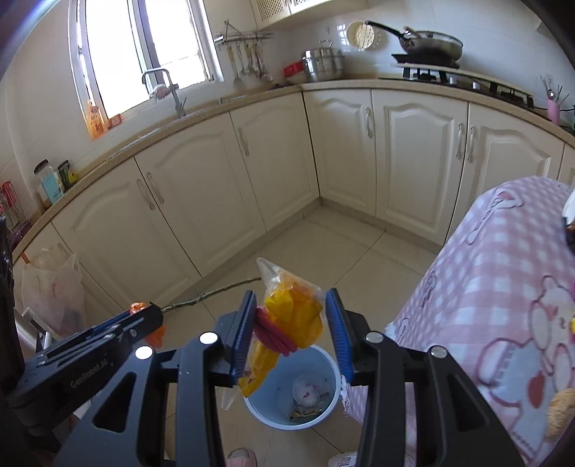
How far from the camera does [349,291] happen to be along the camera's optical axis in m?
0.923

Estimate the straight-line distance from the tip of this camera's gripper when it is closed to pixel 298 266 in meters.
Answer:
0.966

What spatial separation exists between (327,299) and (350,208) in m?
1.209

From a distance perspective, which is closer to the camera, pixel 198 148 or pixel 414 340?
pixel 414 340

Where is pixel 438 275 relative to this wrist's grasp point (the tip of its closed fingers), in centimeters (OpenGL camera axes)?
(18.4, -0.7, -10.0)

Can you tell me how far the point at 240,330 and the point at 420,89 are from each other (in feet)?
2.906

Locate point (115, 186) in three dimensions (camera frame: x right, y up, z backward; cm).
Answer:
(-63.3, 19.5, -60.3)

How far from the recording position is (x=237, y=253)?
1140mm

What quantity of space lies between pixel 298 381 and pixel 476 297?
676mm

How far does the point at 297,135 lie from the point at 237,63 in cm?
79.7

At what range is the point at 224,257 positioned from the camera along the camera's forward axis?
108.8 cm

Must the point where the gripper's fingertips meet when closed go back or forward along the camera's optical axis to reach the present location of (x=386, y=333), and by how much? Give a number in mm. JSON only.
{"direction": "forward", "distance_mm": 291}

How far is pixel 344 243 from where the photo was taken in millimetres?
1143

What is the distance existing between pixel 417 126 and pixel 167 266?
3.925 feet

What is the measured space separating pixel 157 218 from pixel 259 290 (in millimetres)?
563

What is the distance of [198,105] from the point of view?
114.3 cm

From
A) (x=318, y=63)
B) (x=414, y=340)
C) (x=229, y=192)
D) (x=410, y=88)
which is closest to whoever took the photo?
(x=414, y=340)

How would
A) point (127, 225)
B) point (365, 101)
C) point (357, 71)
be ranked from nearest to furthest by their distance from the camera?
point (127, 225) → point (365, 101) → point (357, 71)

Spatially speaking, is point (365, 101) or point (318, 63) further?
point (318, 63)

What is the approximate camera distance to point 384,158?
34.78 inches

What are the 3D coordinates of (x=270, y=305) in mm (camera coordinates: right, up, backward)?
(-10, -33, -110)

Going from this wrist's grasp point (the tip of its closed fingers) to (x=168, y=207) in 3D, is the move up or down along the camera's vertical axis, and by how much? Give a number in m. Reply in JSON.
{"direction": "up", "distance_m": 0.171}

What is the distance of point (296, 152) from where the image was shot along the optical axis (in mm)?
1121

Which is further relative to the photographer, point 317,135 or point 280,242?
point 280,242

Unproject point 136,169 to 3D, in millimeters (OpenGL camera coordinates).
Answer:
(-560, 259, -634)

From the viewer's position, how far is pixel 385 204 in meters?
1.034

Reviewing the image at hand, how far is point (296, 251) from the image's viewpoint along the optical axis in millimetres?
1172
